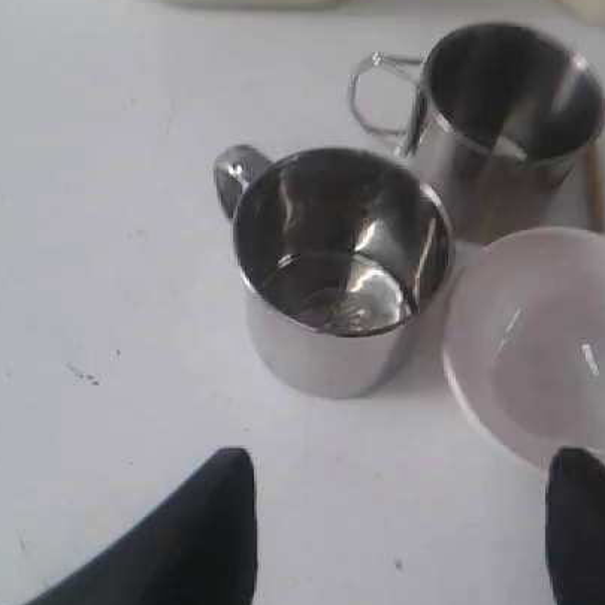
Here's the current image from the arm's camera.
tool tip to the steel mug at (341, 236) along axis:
0.225 m
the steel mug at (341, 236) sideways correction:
Left: 0.026 m
